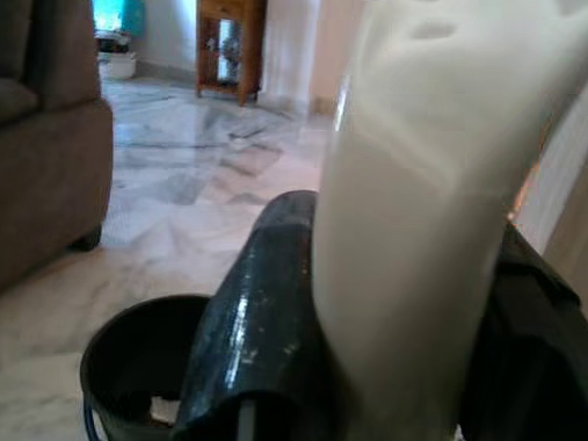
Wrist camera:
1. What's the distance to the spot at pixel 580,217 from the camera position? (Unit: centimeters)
About 90.1 centimeters.
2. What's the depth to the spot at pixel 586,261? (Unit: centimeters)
92.4 centimeters, roughly.
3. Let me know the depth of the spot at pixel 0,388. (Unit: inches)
Roughly 40.1 inches from the viewpoint.
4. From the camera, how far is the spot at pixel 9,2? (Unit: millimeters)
Estimated at 999 millimeters.
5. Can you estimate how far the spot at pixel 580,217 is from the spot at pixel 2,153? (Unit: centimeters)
Around 118.7 centimeters, point to point.
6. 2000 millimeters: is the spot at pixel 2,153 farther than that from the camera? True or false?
False.
